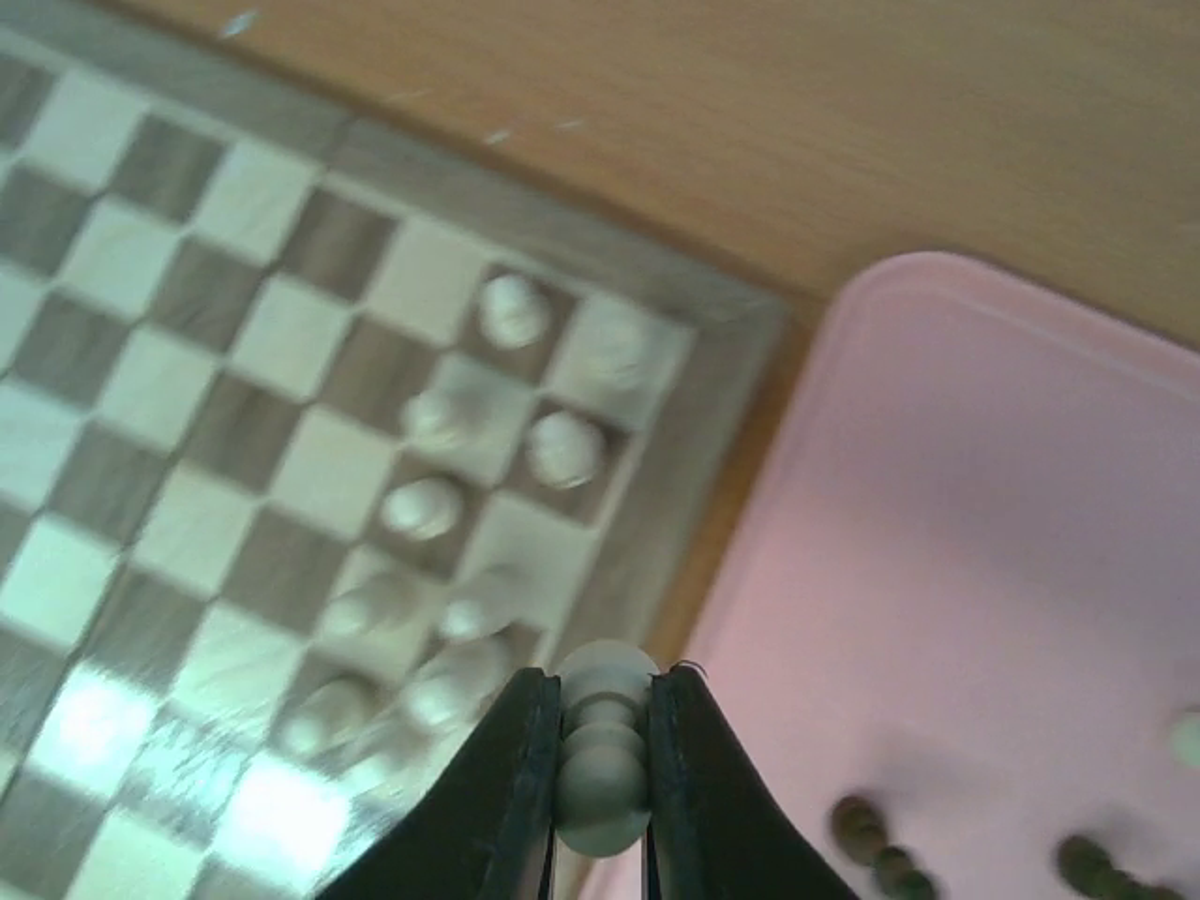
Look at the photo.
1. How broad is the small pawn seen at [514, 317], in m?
I'd say 0.019 metres.
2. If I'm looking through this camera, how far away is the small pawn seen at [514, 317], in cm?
It's 20.8 centimetres away.
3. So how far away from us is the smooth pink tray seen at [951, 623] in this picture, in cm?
The depth is 22.6 centimetres.
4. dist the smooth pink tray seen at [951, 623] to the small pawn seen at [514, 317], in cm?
Straight line: 16.2 centimetres.
